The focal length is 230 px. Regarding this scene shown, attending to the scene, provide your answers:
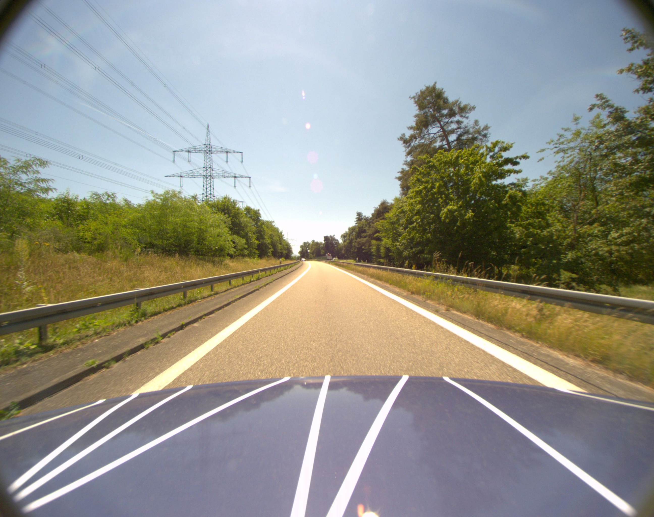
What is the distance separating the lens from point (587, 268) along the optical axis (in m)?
8.14

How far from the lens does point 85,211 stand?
1496 centimetres

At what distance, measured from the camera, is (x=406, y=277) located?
11.0 metres

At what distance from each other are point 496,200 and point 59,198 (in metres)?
24.6

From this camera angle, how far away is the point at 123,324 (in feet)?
17.2

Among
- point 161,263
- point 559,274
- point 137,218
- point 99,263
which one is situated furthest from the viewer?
point 137,218

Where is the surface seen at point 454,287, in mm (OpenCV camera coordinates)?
(3950, 821, 7185)

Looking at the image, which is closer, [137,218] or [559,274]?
[559,274]

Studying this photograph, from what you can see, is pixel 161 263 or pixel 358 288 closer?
pixel 358 288

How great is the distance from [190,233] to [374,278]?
583 inches

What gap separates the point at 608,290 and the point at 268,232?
197ft

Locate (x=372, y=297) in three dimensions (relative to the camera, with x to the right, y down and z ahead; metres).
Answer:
(1.77, 1.43, 9.09)

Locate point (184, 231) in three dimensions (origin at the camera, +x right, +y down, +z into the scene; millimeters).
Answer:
(-11190, -2326, 17814)

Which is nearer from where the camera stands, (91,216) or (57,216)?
(57,216)

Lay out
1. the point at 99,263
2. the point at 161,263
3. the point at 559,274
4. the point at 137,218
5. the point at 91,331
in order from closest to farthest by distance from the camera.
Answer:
the point at 91,331 → the point at 559,274 → the point at 99,263 → the point at 161,263 → the point at 137,218

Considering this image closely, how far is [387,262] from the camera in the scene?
86.4 ft

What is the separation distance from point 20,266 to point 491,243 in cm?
1797

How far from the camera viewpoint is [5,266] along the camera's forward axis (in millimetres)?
6834

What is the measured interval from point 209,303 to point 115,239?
337 inches

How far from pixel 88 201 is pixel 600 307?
2500 centimetres

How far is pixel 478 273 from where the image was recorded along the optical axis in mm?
11588

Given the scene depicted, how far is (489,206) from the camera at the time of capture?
980cm

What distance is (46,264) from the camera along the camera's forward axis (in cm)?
804
